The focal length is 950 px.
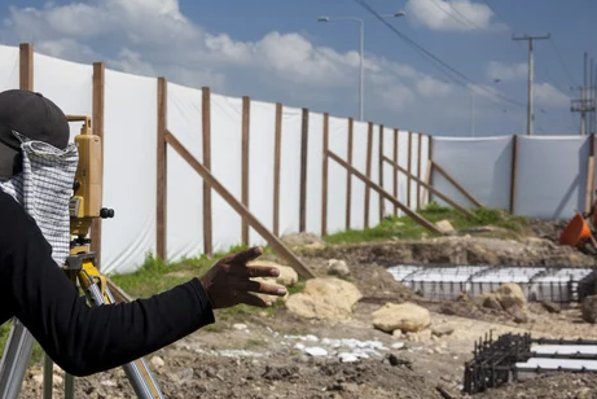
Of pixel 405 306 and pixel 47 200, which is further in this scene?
pixel 405 306

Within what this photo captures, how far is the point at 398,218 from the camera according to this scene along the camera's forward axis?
24655mm

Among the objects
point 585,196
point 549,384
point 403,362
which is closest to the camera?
point 549,384

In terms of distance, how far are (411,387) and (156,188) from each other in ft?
19.7

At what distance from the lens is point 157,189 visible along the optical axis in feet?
38.3

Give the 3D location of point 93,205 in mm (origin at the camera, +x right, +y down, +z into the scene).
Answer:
(-547, 15, 2529)

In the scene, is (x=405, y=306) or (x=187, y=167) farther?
(x=187, y=167)

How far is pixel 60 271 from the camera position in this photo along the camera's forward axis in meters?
1.93

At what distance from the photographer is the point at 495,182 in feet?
88.9

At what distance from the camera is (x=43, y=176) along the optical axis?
2.08 m

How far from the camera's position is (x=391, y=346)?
8444 millimetres

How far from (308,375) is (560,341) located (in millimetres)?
2315

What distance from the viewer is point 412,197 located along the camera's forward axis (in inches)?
1081

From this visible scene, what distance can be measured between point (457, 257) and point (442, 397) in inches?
405

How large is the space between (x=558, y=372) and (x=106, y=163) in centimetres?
571

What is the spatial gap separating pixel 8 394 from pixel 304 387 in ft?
12.8

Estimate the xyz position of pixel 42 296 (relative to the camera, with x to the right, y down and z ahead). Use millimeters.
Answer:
(-509, 191, 1870)

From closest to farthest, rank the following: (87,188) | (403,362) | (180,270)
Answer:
(87,188)
(403,362)
(180,270)

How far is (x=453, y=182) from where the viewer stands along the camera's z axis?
27.0m

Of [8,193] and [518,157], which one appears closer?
[8,193]

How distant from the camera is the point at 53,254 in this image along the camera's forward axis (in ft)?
7.17

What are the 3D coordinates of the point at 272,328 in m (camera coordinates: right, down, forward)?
(-0.24, 1.19, 8.73)

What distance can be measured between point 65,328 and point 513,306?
32.0 ft
